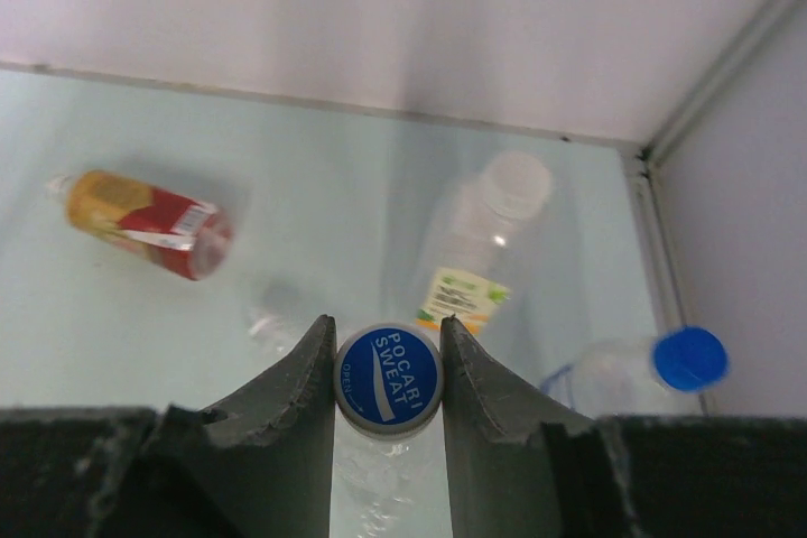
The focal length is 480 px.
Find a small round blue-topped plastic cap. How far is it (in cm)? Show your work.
Pixel: (690, 359)
Opposite edges: (660, 375), (721, 344)
Apparent size = √((721 - 660)² + (375 - 344)²) = 68 px
Actual size ≈ 3.3 cm
Depth = focal length × actual size / apparent size = 480 × 3.3 / 68 = 23.3 cm
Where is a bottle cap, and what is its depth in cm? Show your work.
Pixel: (387, 374)
Opposite edges: (388, 323), (388, 437)
Apparent size = 437 - 323 = 114 px
Actual size ≈ 2.8 cm
Depth = focal length × actual size / apparent size = 480 × 2.8 / 114 = 11.8 cm
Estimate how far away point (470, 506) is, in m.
0.088
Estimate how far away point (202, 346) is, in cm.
44.5
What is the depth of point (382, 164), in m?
0.574
